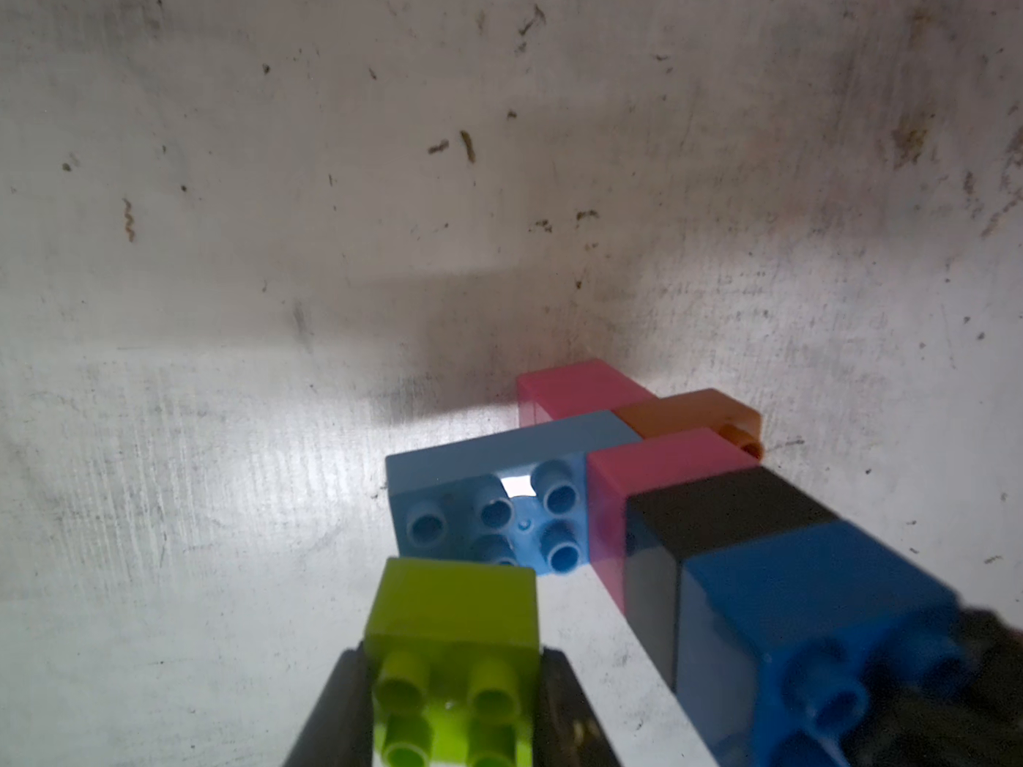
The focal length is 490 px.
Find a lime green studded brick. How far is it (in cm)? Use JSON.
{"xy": [452, 621], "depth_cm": 9.0}
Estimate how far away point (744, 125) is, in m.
0.155
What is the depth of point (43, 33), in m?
0.120
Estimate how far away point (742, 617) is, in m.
0.072
